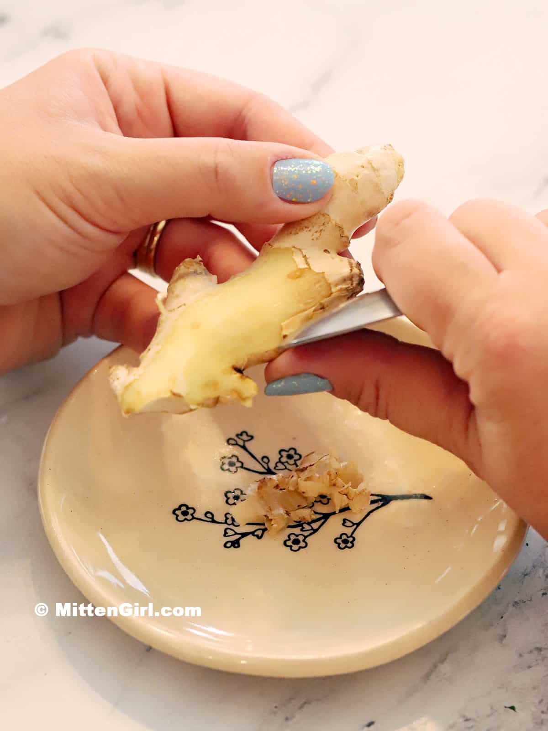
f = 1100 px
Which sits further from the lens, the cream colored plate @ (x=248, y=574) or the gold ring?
The gold ring sits farther back.
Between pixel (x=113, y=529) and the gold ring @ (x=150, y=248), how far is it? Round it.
Roughly 10 centimeters.
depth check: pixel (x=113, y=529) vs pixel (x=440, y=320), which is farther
I think pixel (x=113, y=529).
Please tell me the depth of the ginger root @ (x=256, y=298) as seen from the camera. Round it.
Roughly 28 centimeters from the viewpoint.
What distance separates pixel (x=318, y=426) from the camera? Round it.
Maybe 32 centimeters.
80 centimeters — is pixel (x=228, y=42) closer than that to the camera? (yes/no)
yes
